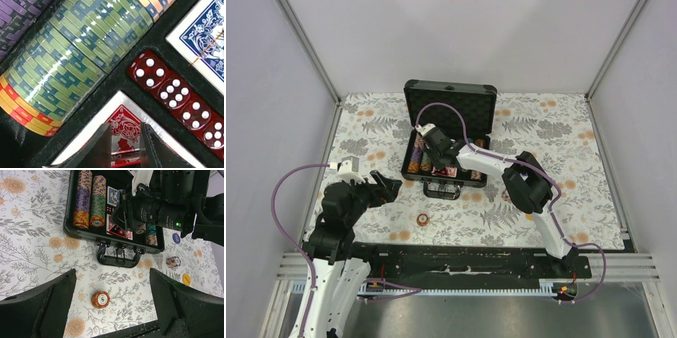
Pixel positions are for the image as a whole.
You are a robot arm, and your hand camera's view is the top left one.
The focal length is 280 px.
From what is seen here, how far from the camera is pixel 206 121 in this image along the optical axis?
0.153 metres

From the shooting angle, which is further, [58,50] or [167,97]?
[167,97]

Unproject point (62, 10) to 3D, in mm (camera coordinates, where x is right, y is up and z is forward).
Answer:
(-23, 34, 131)

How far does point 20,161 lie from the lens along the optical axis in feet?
0.518

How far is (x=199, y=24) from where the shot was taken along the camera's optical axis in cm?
14.5

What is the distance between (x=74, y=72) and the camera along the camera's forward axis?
0.129 metres

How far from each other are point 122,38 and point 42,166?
0.085m

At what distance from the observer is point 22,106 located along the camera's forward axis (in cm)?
13.0

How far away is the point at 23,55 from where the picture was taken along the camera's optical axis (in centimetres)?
13.4

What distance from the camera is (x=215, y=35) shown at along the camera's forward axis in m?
0.145

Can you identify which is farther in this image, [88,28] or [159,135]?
[159,135]

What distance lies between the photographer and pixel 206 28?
0.145 meters

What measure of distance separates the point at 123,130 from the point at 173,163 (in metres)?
0.066

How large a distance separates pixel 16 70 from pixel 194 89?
9.2 cm

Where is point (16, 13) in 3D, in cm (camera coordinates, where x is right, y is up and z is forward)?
(-4.3, 3.2, 13.1)

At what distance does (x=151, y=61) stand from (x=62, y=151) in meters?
0.070
